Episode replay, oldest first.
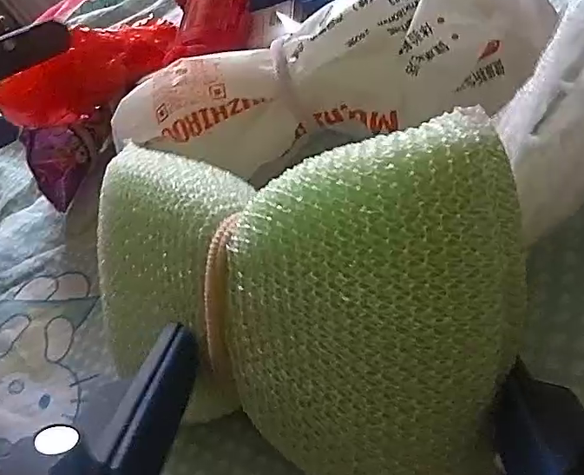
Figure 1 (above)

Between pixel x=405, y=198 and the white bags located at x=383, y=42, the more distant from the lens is the white bags located at x=383, y=42.
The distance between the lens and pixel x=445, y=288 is 3.5 inches.
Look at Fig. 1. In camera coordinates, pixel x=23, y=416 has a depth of 7.8 inches.
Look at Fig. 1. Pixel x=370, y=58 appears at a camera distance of 5.7 inches.
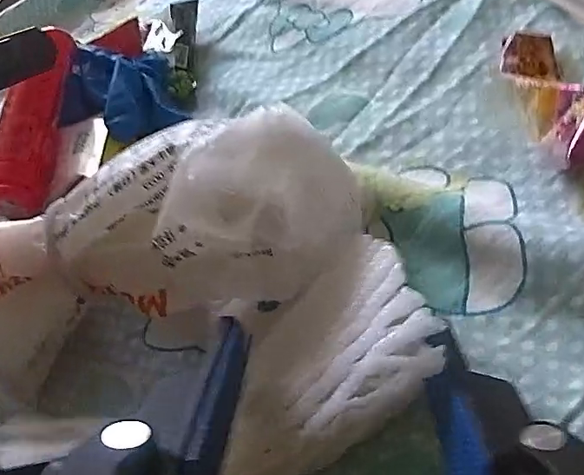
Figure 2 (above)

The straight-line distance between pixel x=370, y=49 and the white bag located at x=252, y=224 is 5.4 inches.
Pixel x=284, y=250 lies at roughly 5.2 inches from the camera.
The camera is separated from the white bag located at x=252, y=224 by 5.0 inches.
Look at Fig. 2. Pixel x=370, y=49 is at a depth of 9.0 inches.
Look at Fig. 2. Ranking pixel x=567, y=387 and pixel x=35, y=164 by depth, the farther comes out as pixel x=35, y=164.
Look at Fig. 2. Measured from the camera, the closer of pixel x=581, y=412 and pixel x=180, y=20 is pixel x=581, y=412.
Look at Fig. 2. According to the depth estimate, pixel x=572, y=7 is 29.9 inches from the camera.
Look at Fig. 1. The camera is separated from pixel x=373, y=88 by 5.9 inches.
